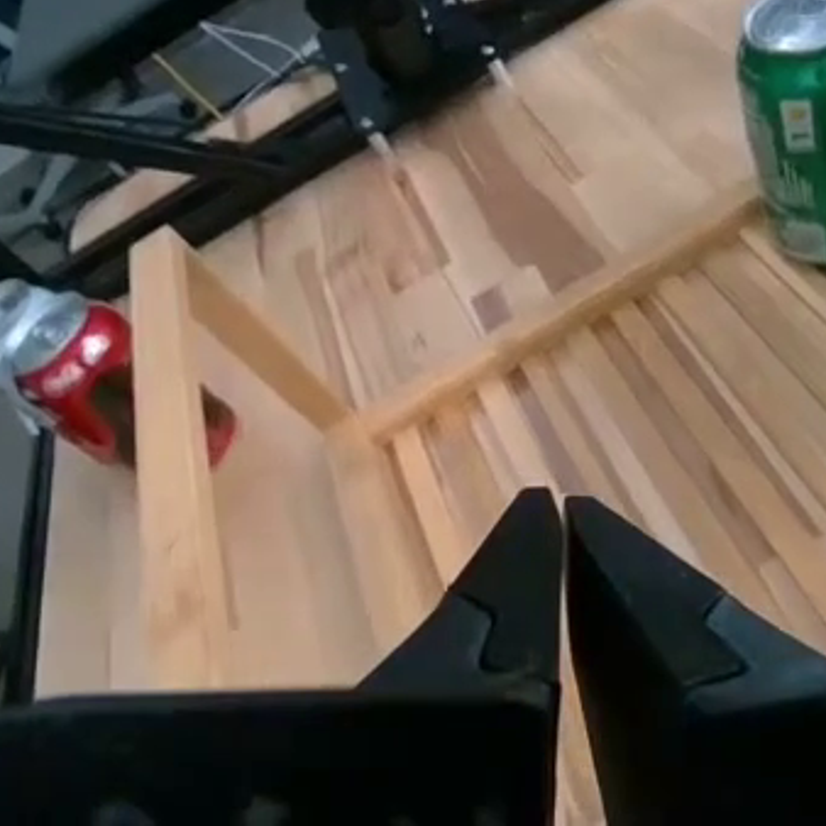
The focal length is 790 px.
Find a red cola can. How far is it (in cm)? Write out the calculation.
Location: (37, 340)
Edges: (31, 411), (100, 304)
Size in pixels = sqrt((100 - 31)^2 + (411 - 304)^2) = 127 px
Actual size ≈ 6.6 cm
Depth = focal length * actual size / size in pixels = 790 * 6.6 / 127 = 41.1 cm
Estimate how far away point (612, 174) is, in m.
0.494
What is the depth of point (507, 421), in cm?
41.2
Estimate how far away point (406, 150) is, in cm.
60.3
